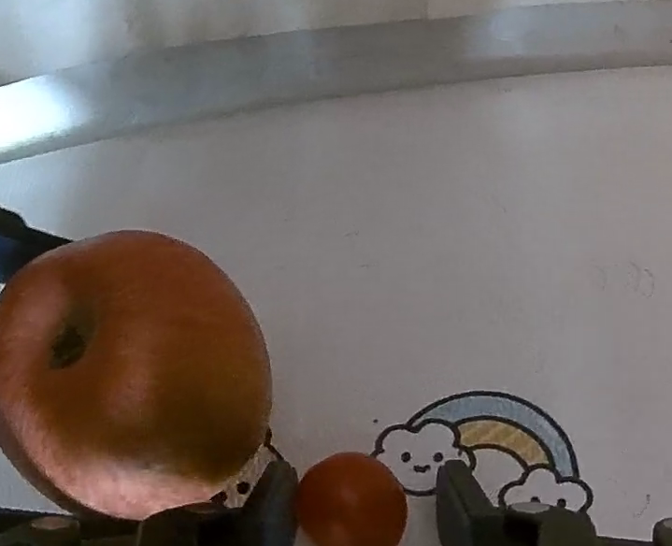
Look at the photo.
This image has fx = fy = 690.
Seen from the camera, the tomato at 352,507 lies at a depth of 0.15 m.
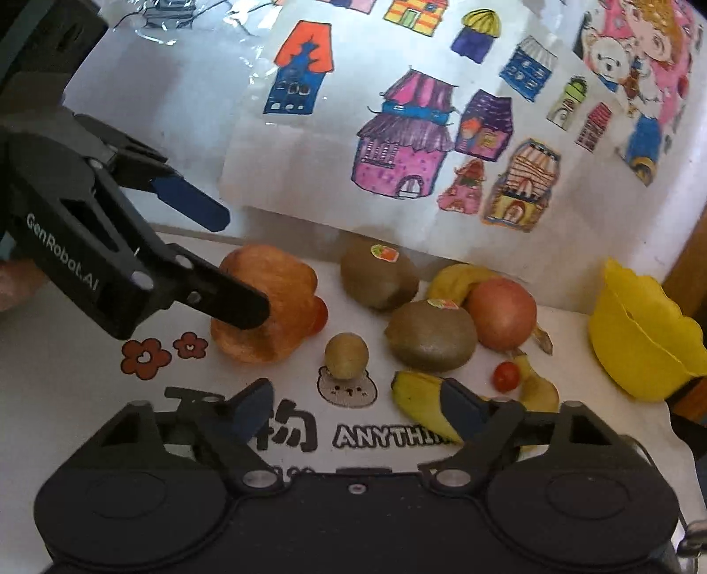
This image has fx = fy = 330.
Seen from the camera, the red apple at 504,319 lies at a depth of 0.25 m.
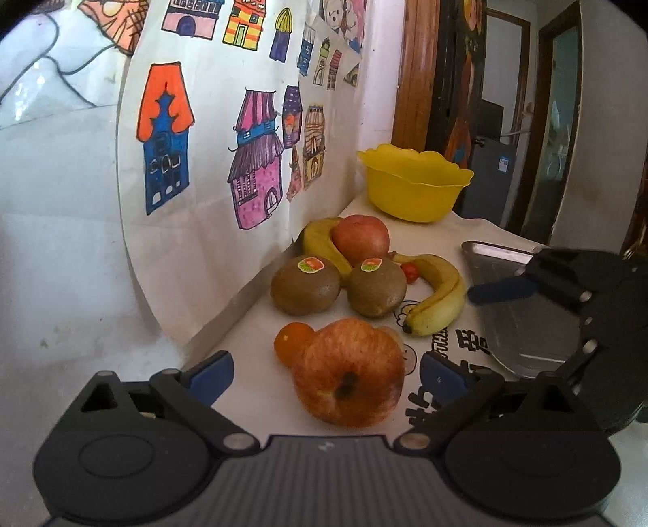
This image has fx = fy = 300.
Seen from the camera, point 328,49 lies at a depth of 0.29 m.
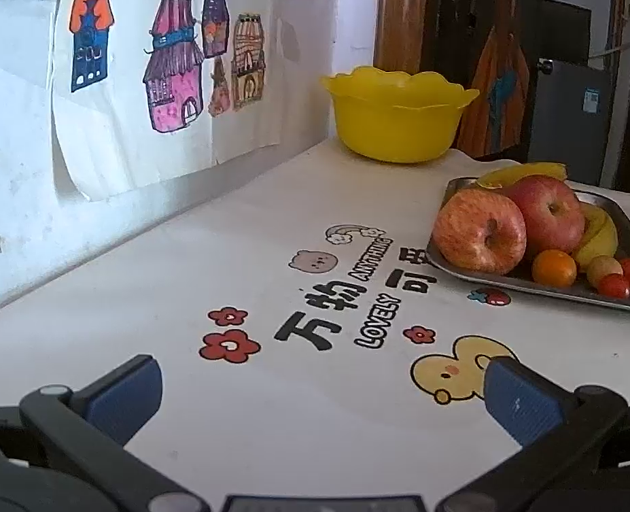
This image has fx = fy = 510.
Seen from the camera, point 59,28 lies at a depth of 0.25 m.
